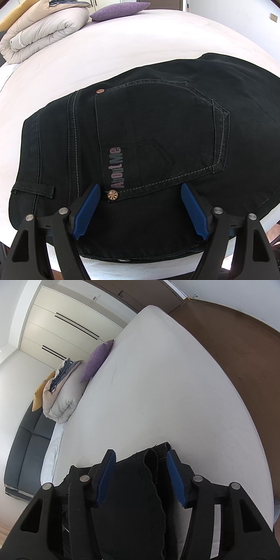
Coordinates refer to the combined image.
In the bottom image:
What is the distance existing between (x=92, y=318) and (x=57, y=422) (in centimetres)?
189.6

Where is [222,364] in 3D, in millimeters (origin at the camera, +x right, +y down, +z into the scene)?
(743, -500, 951)

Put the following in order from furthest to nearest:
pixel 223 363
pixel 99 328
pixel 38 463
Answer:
pixel 99 328 > pixel 38 463 > pixel 223 363

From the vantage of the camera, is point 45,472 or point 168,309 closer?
point 45,472

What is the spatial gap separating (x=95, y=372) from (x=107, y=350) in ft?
0.811

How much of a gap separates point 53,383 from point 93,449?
3.506 ft

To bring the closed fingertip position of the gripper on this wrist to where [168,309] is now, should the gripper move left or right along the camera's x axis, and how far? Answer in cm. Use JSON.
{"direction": "right", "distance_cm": 61.5}

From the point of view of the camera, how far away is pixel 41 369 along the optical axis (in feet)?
7.222

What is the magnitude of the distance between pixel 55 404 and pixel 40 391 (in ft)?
0.819

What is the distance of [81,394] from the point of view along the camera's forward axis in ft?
4.037

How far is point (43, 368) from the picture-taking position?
2.255 meters

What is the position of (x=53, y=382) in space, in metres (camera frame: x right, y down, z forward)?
(-0.914, -0.394, 1.152)

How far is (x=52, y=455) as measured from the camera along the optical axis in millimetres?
1295

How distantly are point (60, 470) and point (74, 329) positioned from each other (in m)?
2.412

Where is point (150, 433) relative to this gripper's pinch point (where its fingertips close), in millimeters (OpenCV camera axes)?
(21, -3, 191)

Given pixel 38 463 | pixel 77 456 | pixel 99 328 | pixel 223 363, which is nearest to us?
pixel 77 456

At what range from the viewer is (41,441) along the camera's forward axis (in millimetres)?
1555

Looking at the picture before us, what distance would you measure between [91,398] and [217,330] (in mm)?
1584

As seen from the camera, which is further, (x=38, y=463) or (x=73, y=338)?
(x=73, y=338)

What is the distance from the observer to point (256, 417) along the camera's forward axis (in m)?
0.624

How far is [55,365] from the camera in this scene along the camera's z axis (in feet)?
7.919

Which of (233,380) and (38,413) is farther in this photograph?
(38,413)

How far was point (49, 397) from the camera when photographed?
1097 mm

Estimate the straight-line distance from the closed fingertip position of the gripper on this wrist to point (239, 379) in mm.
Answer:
1082

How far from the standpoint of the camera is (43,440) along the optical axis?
157.1 cm

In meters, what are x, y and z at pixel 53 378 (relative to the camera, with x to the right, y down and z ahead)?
(-0.937, -0.444, 1.176)

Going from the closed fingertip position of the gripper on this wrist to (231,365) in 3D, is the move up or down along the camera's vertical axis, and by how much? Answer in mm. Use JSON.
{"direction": "up", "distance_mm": 511}
